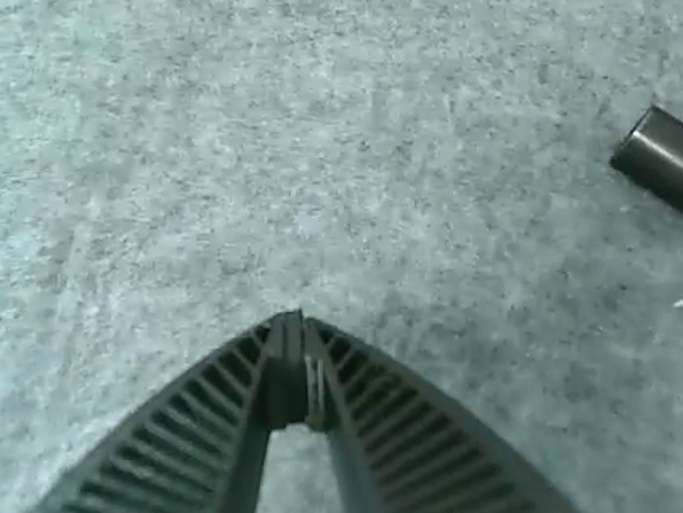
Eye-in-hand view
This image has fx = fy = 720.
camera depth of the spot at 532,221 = 7 in
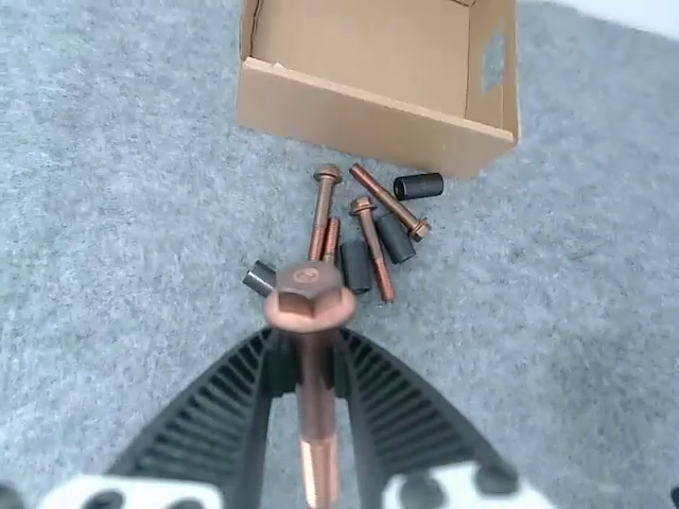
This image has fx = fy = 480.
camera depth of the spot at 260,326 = 12 in
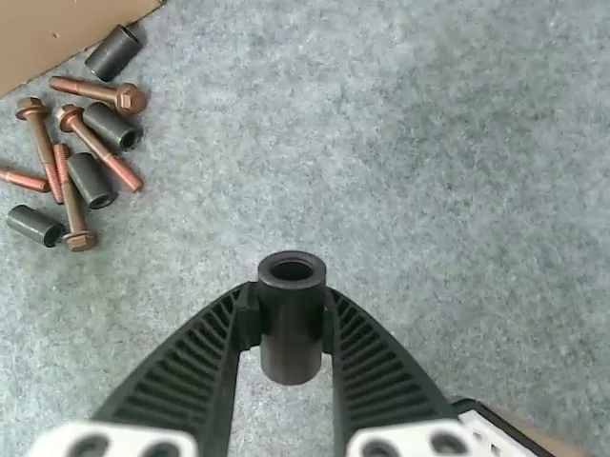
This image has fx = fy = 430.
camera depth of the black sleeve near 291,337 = 5 in
